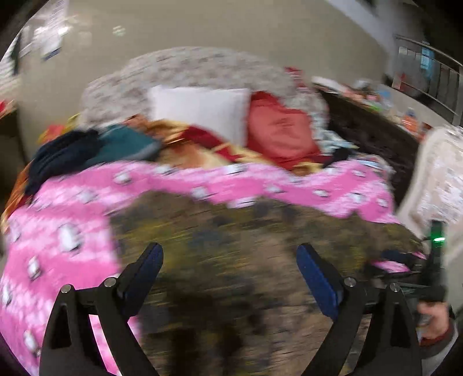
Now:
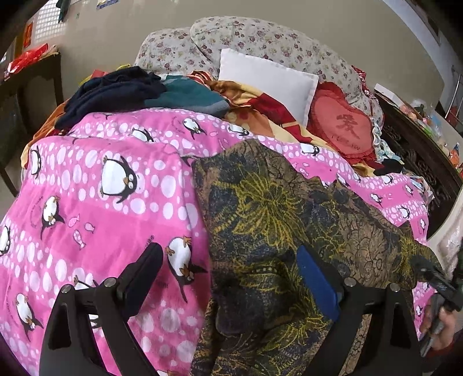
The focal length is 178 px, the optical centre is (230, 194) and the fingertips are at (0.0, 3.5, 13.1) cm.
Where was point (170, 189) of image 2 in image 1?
[103, 240]
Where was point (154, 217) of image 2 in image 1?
[97, 262]
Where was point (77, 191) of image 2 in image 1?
[48, 250]
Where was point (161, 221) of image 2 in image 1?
[101, 264]
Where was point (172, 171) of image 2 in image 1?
[103, 227]
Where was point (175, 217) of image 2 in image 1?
[108, 260]
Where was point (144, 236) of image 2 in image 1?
[95, 275]
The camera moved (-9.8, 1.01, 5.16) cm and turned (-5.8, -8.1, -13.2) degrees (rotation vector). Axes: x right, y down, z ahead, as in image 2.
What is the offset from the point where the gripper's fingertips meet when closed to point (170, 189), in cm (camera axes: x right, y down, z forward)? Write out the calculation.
Same point in image 1: (103, 240)
Lens distortion: too large to triangulate
Depth ≈ 17.2 cm
Right of the camera ≈ -6.1 cm
Down from the camera ≈ -0.5 cm
From the fingertips = (right, down, depth) - fingertips = (-6.1, -0.5, 17.2) - (0.0, 3.5, 13.1) = (-6.1, -4.0, 4.1) cm
Between the fingers? no
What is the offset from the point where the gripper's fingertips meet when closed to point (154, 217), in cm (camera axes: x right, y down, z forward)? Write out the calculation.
Same point in image 1: (97, 262)
Lens distortion: too large to triangulate
Depth ≈ 16.7 cm
Right of the camera ≈ -7.6 cm
Down from the camera ≈ 2.4 cm
From the fingertips = (right, down, depth) - fingertips = (-7.6, 2.4, 16.7) - (0.0, 3.5, 13.1) = (-7.6, -1.1, 3.6) cm
Between the fingers? no
